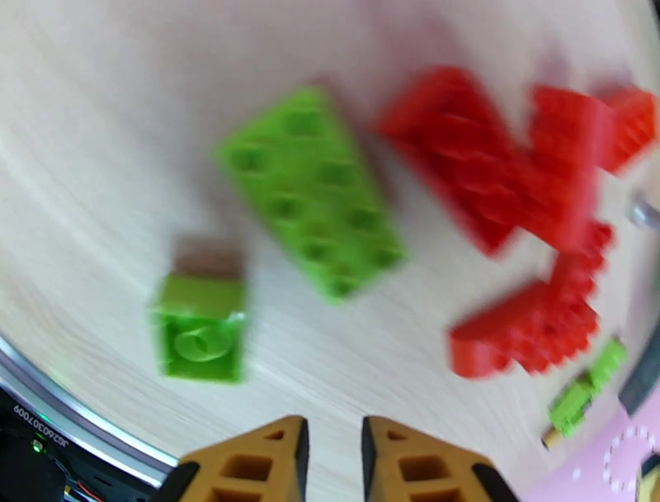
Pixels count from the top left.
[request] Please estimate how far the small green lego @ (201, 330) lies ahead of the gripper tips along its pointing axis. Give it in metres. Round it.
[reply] 0.02 m
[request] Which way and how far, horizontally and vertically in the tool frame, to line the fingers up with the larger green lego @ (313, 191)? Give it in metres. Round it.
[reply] left by 0.01 m and up by 0.06 m
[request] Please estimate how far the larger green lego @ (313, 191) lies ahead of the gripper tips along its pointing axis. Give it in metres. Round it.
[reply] 0.03 m
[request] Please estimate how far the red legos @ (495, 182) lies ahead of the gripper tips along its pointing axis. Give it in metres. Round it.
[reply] 0.05 m
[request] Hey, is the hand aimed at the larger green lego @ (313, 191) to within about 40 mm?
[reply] nope
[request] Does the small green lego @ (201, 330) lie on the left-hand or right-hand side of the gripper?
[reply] left
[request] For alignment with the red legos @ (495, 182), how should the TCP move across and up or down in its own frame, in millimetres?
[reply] right by 53 mm and up by 58 mm
